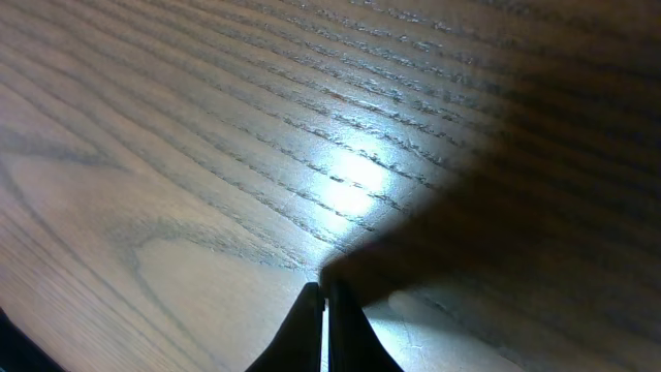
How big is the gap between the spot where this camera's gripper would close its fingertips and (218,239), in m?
0.043

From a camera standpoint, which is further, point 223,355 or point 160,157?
point 223,355

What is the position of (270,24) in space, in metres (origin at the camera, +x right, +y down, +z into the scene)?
(-0.013, -0.037, 0.077)

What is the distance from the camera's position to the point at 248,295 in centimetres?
11.4

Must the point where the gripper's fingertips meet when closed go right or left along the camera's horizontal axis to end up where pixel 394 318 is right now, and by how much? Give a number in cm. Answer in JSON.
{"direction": "right", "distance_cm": 1.8}

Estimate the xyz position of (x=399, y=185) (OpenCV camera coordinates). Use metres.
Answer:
(0.016, 0.000, 0.076)

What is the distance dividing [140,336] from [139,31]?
0.460 feet

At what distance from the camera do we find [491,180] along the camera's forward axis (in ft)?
0.221

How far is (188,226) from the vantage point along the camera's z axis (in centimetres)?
11.6

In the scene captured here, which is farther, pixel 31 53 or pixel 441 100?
pixel 31 53

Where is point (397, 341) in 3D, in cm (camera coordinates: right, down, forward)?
(1.9, 4.3, 9.2)

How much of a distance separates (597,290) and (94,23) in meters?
0.148

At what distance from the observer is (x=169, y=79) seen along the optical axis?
9.6 cm

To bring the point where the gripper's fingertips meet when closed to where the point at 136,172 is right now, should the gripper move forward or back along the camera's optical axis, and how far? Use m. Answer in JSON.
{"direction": "forward", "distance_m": 0.023}

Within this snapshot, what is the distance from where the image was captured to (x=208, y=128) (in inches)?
3.78

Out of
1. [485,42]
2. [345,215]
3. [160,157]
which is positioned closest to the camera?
[485,42]

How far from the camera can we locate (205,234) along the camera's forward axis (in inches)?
4.46

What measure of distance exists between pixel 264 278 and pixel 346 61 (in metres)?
0.071

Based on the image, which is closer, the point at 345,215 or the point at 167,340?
the point at 345,215

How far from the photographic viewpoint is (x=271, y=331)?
0.379 ft

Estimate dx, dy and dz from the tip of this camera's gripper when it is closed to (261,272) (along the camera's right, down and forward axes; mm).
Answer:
(-21, -7, 12)

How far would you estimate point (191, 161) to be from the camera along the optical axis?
104 millimetres

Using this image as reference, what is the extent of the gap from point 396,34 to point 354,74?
1.2 cm

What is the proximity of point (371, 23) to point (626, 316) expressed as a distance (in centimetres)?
7.6

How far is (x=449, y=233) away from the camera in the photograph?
0.075 meters

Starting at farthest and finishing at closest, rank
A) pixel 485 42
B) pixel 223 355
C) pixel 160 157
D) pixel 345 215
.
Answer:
pixel 223 355, pixel 160 157, pixel 345 215, pixel 485 42

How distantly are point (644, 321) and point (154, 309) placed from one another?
16.3 centimetres
